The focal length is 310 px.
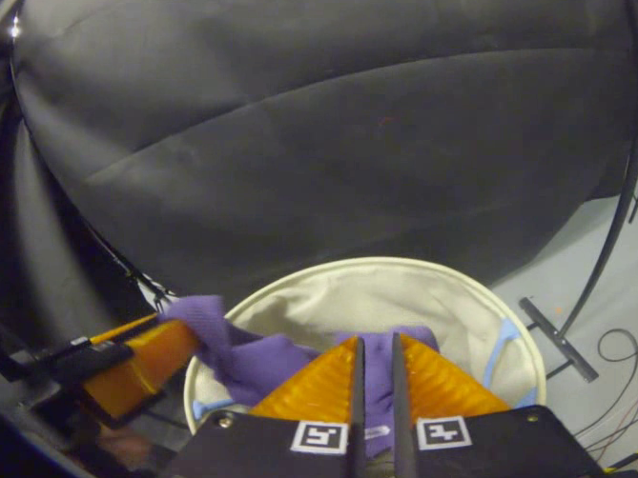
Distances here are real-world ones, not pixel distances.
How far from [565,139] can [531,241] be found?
0.344 metres

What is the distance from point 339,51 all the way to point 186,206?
400 millimetres

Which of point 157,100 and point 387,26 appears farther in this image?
point 157,100

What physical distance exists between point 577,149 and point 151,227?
0.908m

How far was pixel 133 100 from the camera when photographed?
1.334 ft

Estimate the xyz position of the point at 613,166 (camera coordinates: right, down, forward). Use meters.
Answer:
(0.806, -0.216, 0.525)

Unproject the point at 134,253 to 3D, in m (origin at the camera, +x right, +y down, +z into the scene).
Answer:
(-0.417, 0.045, 0.598)

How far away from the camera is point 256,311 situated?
1.291ft

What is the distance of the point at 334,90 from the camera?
1.336 ft

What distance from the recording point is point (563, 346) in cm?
64.0

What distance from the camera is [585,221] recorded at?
0.816 m

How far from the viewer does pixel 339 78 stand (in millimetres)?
394

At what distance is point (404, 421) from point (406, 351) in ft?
0.153

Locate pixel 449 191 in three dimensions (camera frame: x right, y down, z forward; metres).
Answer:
(0.241, -0.098, 0.522)

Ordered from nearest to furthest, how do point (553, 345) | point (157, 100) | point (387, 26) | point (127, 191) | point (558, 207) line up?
point (387, 26) < point (157, 100) < point (127, 191) < point (558, 207) < point (553, 345)

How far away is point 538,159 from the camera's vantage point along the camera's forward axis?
46.4cm

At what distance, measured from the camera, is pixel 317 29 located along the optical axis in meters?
0.343

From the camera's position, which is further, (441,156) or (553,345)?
(553,345)

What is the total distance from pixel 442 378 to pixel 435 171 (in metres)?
0.473

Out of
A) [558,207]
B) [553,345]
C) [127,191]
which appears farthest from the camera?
[553,345]

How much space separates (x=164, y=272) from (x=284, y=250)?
0.303 metres

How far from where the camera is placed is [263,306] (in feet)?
1.300

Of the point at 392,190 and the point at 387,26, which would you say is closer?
the point at 387,26
